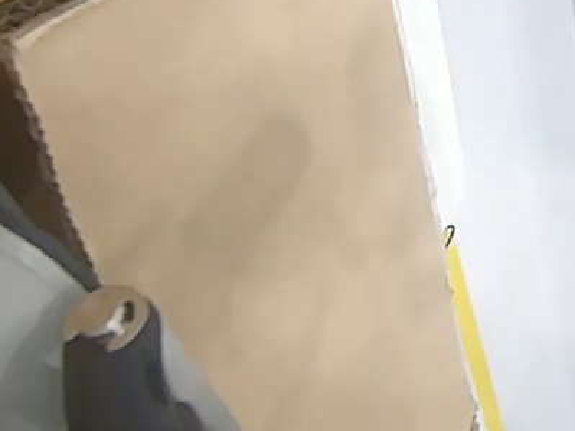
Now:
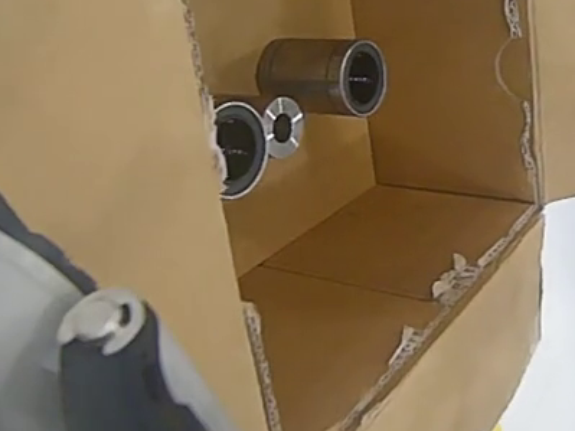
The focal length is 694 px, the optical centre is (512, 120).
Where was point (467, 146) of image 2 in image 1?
hidden
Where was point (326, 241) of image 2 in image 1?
out of view
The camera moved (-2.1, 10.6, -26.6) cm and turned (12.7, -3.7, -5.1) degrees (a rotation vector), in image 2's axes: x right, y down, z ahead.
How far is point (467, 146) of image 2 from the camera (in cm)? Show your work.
Same point in image 1: hidden, so can't triangulate
Depth by eye ≈ 54.9 cm
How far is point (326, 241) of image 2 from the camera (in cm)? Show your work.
Same point in image 1: out of view, so can't triangulate
Depth by eye ≈ 49.8 cm
